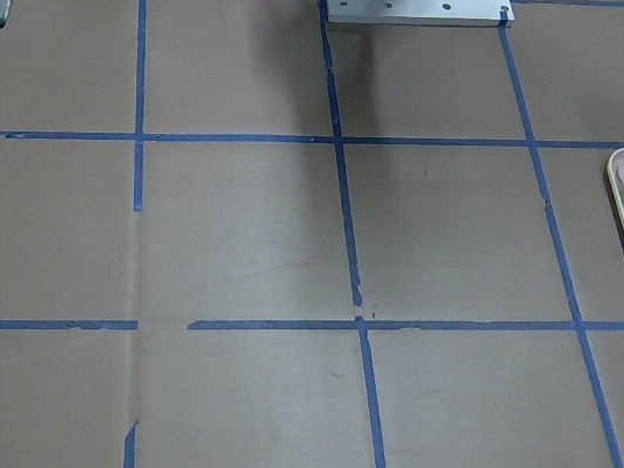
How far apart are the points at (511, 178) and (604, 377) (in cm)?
25.0
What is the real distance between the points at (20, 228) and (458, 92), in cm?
56.9
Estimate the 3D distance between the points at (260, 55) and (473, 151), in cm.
29.1
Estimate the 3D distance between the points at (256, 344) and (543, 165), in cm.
42.3
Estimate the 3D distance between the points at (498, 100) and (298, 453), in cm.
52.4
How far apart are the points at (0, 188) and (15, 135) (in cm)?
7.1
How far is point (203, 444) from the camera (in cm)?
79.6
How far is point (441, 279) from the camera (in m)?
0.897
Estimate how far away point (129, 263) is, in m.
0.887
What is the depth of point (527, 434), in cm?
81.4
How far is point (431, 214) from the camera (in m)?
0.938
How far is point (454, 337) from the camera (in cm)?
86.6
